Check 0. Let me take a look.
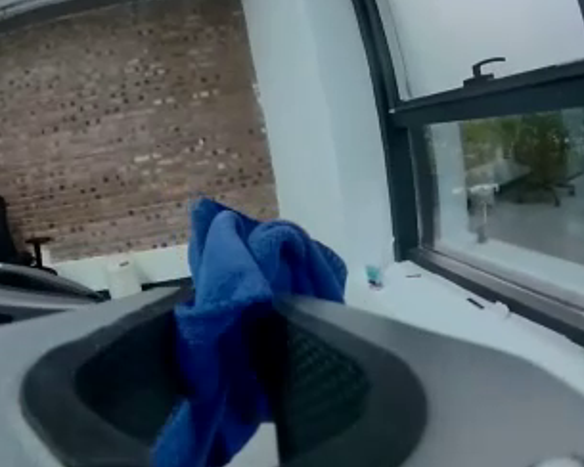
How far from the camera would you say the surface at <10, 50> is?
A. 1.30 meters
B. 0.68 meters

A.

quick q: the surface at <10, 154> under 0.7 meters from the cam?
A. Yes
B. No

B.

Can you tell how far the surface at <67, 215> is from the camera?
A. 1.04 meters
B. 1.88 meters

B.

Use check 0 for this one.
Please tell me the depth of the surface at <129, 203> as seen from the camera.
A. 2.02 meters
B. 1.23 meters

A.

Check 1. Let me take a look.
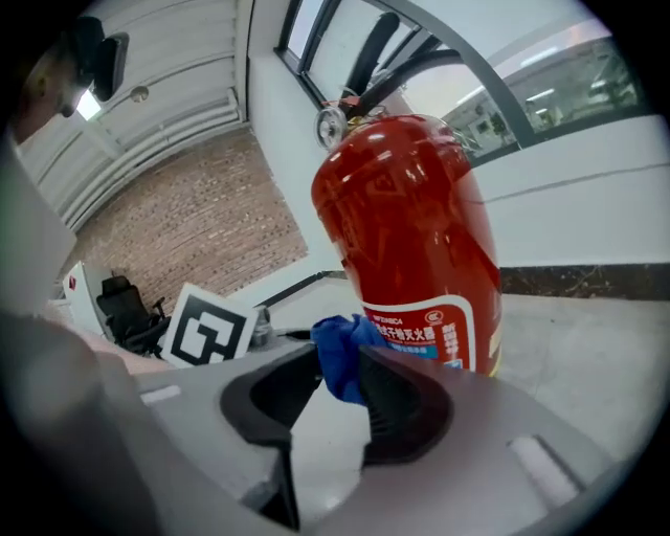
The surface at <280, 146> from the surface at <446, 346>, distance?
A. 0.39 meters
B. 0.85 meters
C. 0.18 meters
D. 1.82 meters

D.

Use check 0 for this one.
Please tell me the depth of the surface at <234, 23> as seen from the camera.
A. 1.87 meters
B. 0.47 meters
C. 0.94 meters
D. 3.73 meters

A.

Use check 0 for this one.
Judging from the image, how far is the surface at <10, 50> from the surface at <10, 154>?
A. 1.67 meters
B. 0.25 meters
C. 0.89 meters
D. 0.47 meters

C.

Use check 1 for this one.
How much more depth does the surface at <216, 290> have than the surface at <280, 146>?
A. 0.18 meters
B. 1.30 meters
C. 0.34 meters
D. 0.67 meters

C.

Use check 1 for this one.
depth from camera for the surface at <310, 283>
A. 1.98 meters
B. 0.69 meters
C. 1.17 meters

A.

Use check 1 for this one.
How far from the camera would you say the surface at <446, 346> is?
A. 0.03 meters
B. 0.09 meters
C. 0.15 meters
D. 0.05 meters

B.

